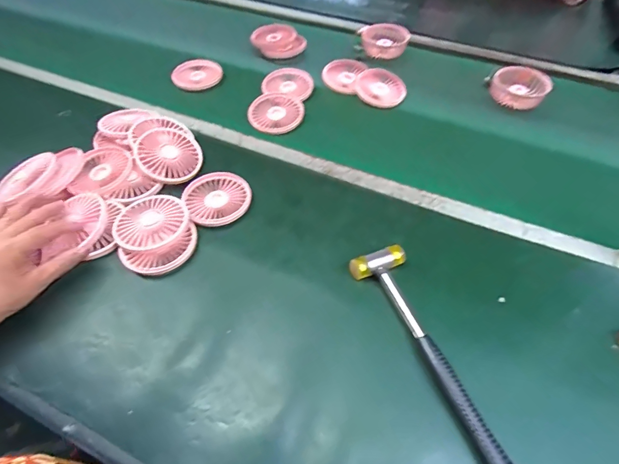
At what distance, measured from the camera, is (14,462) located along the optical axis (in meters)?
0.269

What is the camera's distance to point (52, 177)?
1.543 feet

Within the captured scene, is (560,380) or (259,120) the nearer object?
(560,380)

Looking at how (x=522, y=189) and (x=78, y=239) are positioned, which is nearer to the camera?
(x=78, y=239)

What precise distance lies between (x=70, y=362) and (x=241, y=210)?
0.811 ft

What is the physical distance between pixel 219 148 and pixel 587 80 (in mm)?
697

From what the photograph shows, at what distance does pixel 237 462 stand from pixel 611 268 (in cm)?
46.5

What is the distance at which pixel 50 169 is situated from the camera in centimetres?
47.8

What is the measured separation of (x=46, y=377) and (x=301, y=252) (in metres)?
0.290

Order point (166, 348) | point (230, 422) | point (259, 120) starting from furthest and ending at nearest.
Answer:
1. point (259, 120)
2. point (166, 348)
3. point (230, 422)

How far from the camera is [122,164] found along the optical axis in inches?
19.89

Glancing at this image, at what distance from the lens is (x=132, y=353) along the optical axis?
0.387m

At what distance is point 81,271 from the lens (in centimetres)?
43.0

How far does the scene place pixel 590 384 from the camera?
1.214 feet

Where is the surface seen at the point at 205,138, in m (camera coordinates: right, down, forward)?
(-0.159, -0.143, 0.576)

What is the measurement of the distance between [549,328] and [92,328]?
19.24 inches

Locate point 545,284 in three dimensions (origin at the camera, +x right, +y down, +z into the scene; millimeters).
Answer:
(268, 59, 428)

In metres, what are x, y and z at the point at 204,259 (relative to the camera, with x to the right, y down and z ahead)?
(-0.125, 0.033, 0.450)

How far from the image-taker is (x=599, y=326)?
400 millimetres

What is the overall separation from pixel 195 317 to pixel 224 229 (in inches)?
4.72

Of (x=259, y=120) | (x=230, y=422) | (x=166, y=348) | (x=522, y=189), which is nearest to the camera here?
(x=230, y=422)

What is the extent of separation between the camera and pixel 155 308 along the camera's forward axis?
0.412m

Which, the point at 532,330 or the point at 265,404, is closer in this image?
the point at 265,404
